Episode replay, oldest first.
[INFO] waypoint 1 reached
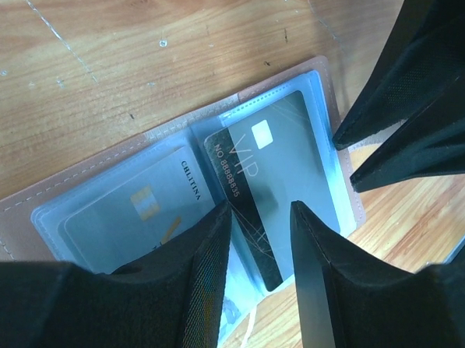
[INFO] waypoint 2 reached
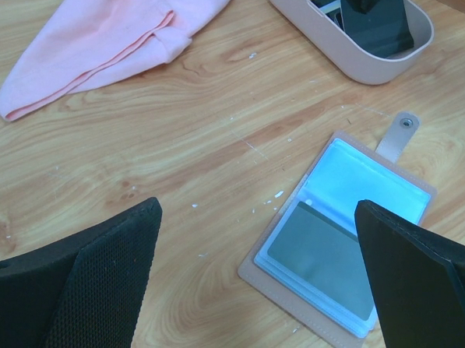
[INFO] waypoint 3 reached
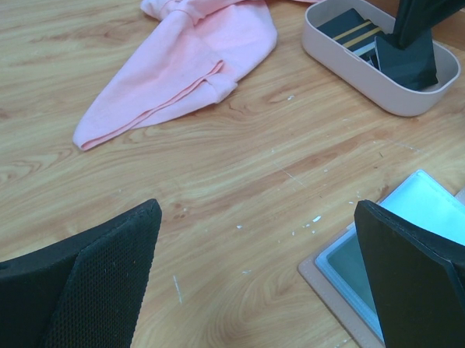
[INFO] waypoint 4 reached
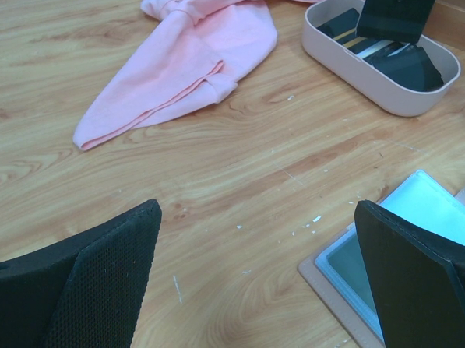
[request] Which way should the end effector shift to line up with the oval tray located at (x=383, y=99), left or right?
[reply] right
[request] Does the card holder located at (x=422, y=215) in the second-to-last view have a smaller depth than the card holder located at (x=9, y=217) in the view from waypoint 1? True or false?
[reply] false
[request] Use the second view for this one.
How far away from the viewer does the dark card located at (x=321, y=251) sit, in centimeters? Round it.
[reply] 26
